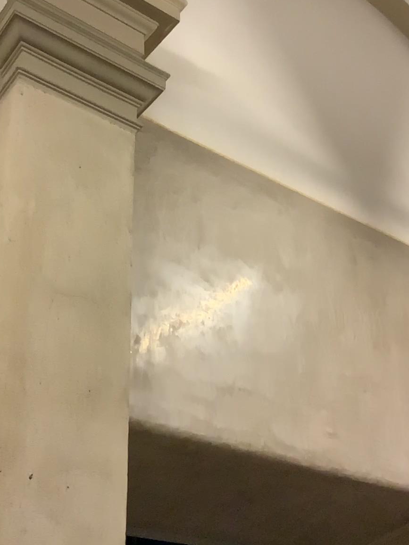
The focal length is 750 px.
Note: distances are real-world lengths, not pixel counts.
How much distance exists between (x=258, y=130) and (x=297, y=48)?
101cm

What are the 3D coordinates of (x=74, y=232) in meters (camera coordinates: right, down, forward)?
(-0.46, -0.14, 2.66)

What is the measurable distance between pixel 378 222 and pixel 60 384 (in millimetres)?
2588

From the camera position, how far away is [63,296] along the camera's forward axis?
250 centimetres

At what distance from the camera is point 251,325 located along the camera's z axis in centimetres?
334

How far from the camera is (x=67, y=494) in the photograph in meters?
2.21

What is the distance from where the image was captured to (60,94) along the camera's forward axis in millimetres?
2907

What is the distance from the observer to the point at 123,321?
265 cm

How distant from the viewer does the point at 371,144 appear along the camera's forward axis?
189 inches

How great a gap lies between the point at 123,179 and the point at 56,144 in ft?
1.06

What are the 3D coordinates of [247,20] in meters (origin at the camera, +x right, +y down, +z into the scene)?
(0.27, -1.53, 4.53)

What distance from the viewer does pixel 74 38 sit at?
3.00 metres

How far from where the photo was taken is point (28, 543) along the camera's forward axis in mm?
2071

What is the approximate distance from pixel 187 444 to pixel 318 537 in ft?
3.87

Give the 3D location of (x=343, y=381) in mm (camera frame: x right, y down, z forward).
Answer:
(643, 503, 3575)

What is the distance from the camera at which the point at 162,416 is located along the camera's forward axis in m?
2.80

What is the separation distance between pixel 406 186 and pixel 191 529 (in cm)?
256

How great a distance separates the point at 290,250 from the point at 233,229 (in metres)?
0.37
